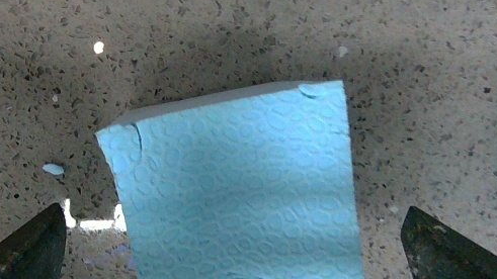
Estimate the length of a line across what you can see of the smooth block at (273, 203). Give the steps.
Real span ≈ 5.6 cm
Endpoints: (128, 232), (353, 188)
Span in pixels = √((353 - 128)² + (232 - 188)²) = 229 px
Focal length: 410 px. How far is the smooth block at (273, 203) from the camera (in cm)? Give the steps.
Distance = focal length · real span / span in pixels = 410 · 5.6 / 229 = 10.0 cm
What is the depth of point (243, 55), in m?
0.152
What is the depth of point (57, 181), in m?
0.153
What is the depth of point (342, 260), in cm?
10.1
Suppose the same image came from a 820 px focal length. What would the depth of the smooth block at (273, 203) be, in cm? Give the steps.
Distance = focal length · real span / span in pixels = 820 · 5.6 / 229 = 20.1 cm
